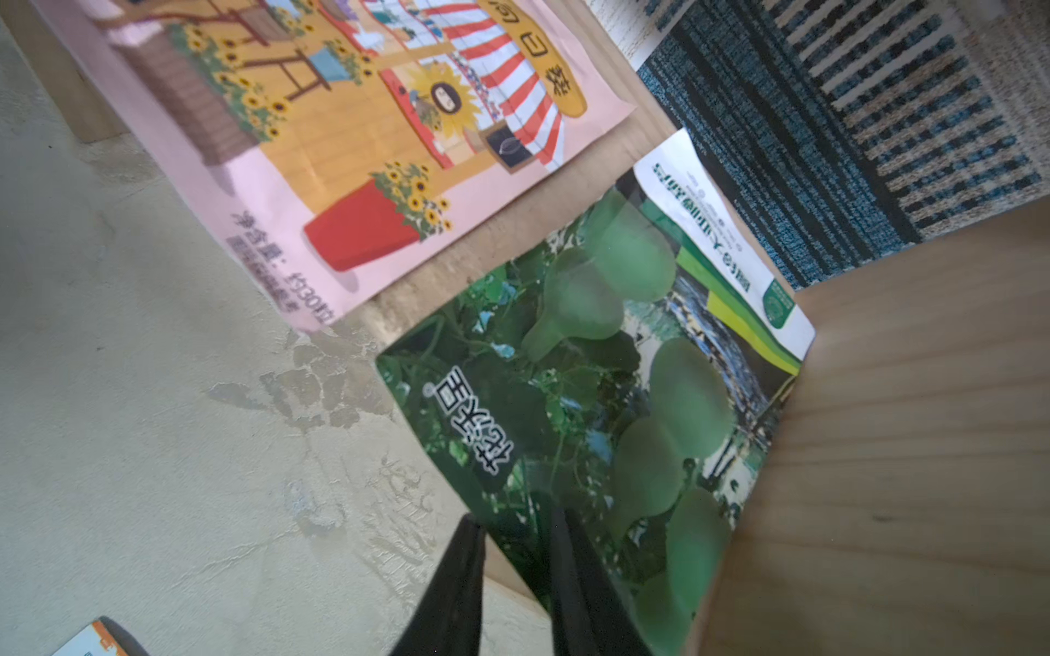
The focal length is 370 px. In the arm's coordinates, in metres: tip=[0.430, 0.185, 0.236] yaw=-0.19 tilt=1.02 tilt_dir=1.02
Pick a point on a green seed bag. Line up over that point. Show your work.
Green seed bag: at (598, 369)
Where the gripper would land: (521, 535)
Error right in the picture ≈ 0.027 m
Error up in the picture ≈ 0.046 m
Picture right, in the arm's axes = (cos(yaw), sin(yaw)) = (cos(-0.19), sin(-0.19)) = (0.982, -0.189)
Picture up, in the arm's axes = (-sin(yaw), cos(yaw)) = (0.189, 0.982)
Move = error right × picture right + error up × picture up = 0.027 × (0.982, -0.189) + 0.046 × (0.189, 0.982) = (0.035, 0.040) m
Goal = tip + move = (0.430, 0.185) + (0.035, 0.040) = (0.465, 0.225) m
Distance to move = √(0.035² + 0.040²) = 0.053 m
Already lined up (within 0.02 m)? 0.053 ≥ 0.02, so no
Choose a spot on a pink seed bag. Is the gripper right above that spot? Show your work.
Pink seed bag: at (398, 142)
Where the gripper would land: (521, 535)
Error right in the picture ≈ -0.048 m
Error up in the picture ≈ 0.099 m
Picture right, in the arm's axes = (cos(yaw), sin(yaw)) = (cos(-0.19), sin(-0.19)) = (0.982, -0.189)
Picture up, in the arm's axes = (-sin(yaw), cos(yaw)) = (0.189, 0.982)
Move = error right × picture right + error up × picture up = -0.048 × (0.982, -0.189) + 0.099 × (0.189, 0.982) = (-0.028, 0.106) m
Goal = tip + move = (0.430, 0.185) + (-0.028, 0.106) = (0.402, 0.291) m
Distance to move = √((-0.028)² + 0.106²) = 0.110 m
Lined up (within 0.02 m)? 0.110 ≥ 0.02, so no
